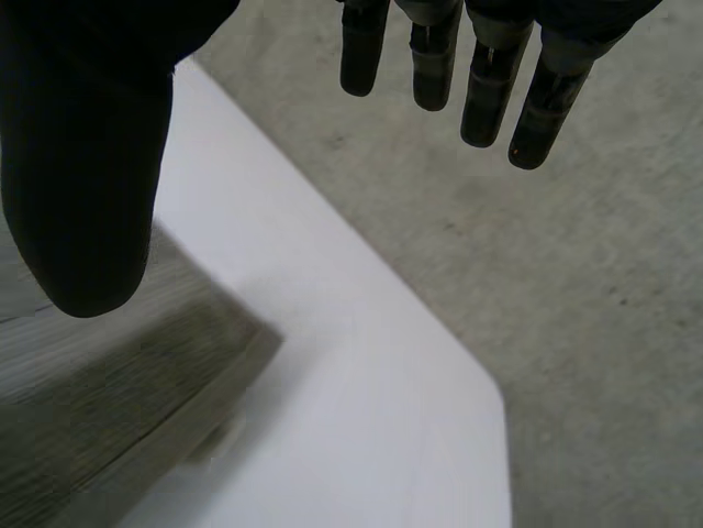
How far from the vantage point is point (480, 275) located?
2.018 ft

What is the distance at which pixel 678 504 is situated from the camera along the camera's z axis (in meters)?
0.62

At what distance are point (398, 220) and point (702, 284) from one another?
390 millimetres

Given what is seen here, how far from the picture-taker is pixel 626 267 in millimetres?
553

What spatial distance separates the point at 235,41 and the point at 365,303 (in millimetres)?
426

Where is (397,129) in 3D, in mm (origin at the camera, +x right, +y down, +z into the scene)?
(68, -180, 594)

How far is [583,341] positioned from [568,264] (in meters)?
0.11

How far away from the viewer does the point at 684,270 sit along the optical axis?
1.749 feet

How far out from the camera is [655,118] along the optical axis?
0.50 metres

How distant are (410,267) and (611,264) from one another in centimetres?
26.4

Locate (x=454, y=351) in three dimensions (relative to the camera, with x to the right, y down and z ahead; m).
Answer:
(0.151, 0.129, 0.613)

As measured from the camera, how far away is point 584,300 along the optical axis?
0.58 meters

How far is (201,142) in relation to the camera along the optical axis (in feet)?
1.67

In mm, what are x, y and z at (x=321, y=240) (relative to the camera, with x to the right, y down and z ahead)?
(-34, -26, 557)

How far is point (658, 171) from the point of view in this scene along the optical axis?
1.686 feet

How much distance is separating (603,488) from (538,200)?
452 mm

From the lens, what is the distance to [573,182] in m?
0.55

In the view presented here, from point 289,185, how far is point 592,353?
18.91 inches
